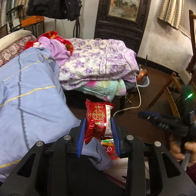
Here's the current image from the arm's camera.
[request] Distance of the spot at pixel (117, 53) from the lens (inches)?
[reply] 18.9 in
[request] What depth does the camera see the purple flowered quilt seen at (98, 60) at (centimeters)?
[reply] 50.7 cm
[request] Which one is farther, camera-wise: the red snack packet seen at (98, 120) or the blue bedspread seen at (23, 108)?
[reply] the blue bedspread
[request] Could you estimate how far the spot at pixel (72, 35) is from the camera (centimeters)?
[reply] 113.4 cm
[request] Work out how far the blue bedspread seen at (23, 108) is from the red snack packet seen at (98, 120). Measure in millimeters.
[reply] 171 mm
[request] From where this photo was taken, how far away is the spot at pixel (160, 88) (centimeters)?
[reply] 108.2 cm
